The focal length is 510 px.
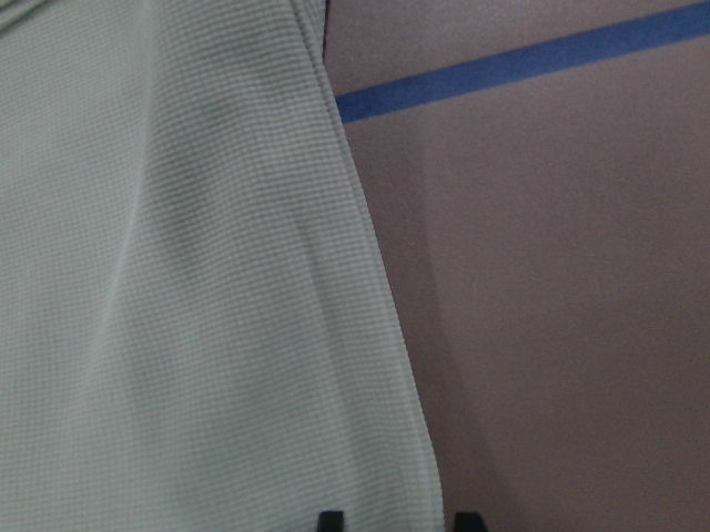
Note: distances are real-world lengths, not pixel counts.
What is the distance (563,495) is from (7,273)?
209mm

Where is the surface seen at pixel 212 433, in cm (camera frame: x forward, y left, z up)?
(16.2, 4.6, -5.4)

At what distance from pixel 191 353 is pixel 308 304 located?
4.2 centimetres

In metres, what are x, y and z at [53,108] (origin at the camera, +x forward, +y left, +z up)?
(0.192, 0.114, 0.059)

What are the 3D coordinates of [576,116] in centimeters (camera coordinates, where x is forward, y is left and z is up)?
(15.8, -6.8, 4.6)

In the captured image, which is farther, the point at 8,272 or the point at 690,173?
the point at 8,272

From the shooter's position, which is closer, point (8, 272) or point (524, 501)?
point (524, 501)

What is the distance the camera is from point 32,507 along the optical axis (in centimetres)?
18.0

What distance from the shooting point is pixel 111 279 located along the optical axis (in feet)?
0.596

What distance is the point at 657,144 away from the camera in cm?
15.3

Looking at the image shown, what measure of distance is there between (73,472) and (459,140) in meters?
0.172

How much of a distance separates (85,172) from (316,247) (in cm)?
9.3

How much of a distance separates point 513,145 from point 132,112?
5.17 inches

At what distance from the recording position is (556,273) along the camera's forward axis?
158mm

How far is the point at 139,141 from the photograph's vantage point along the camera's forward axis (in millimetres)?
180

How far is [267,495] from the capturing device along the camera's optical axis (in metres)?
0.161

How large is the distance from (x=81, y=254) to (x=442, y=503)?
0.490ft

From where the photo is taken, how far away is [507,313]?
0.161m

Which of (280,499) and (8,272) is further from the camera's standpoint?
(8,272)

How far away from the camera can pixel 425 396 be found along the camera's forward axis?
0.166m

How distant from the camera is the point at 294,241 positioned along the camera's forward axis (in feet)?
0.529
